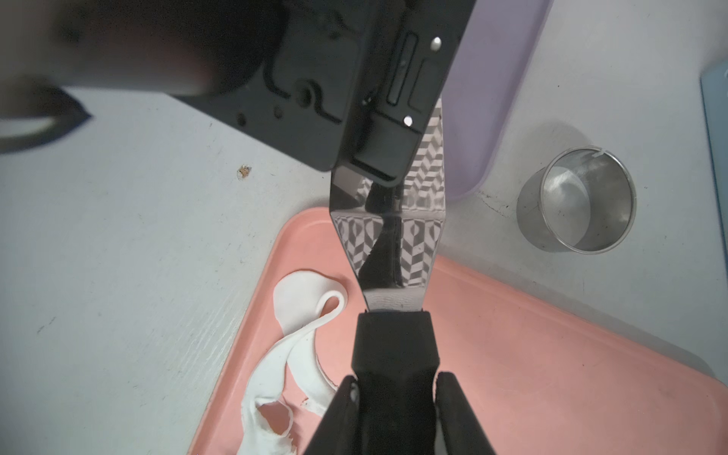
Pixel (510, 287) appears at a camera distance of 20.4 cm.
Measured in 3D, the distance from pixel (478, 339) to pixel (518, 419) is 6.6 cm.
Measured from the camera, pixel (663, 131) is 22.2 cm away.
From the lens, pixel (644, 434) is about 20.3 cm away.
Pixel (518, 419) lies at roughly 20.1 cm from the camera.
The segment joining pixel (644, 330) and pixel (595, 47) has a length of 23.1 cm.
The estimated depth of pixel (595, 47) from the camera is 22.5 cm.
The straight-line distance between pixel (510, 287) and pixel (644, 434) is 15.5 cm.
